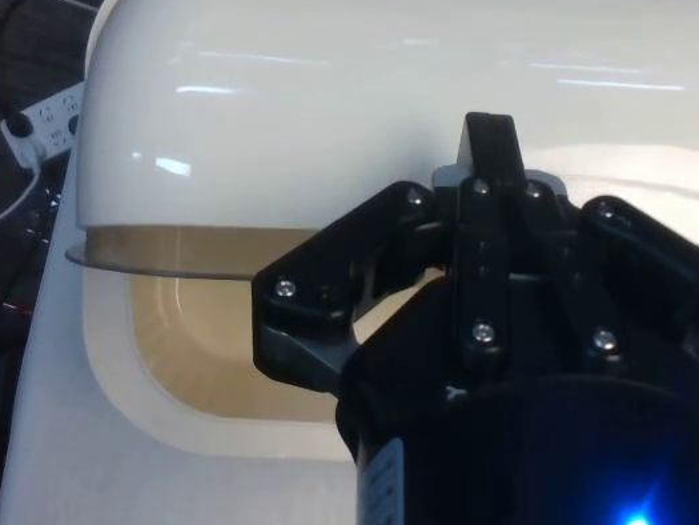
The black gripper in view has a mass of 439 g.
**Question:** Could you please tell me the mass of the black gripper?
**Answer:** The black gripper has a mass of 439 g.

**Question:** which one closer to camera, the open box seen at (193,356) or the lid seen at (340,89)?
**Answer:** It's the lid.

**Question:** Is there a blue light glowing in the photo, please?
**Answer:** Yes, there is a bright blue light glowing.

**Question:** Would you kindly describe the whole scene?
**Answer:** A black mechanical gripper with visible screws reaches in from the lower right towards a shiny, off-white container with a rounded cover. The container rests on a pale surface, and its opening shows a beige interior. At the left edge, a white power strip and some cables can be seen against a dark background.

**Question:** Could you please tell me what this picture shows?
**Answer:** A black robotic gripper is positioned at a glossy, cream-coloured container with a rounded cover that is partly open.

